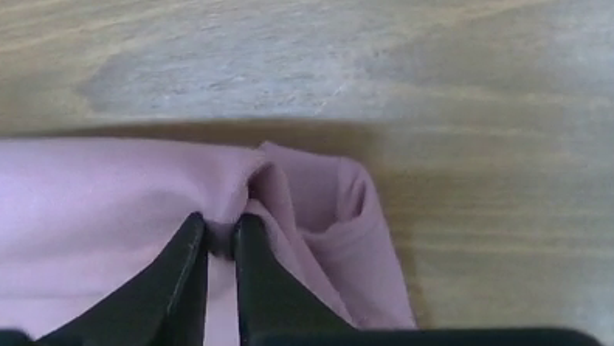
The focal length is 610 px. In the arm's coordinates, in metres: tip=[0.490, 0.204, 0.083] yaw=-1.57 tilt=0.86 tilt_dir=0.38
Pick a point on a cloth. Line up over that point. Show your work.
Cloth: pixel (11, 235)
Going straight down, the gripper lands at: (249, 212)
Gap right in the picture ≈ -0.091 m
Gap up in the picture ≈ -0.015 m
Picture right, in the arm's axes = (cos(yaw), sin(yaw)) = (cos(-1.57), sin(-1.57)) = (0.001, -1.000)
Picture up, in the arm's axes = (-sin(yaw), cos(yaw)) = (1.000, 0.001)
Move = gap right × picture right + gap up × picture up = -0.091 × (0.001, -1.000) + (-0.015) × (1.000, 0.001) = (-0.015, 0.091) m
Target = tip + move = (0.490, 0.204) + (-0.015, 0.091) = (0.475, 0.295) m
Length of the move = √((-0.015)² + 0.091²) = 0.092 m
Lined up before moving (within 0.02 m)? 0.092 ≥ 0.02, so no
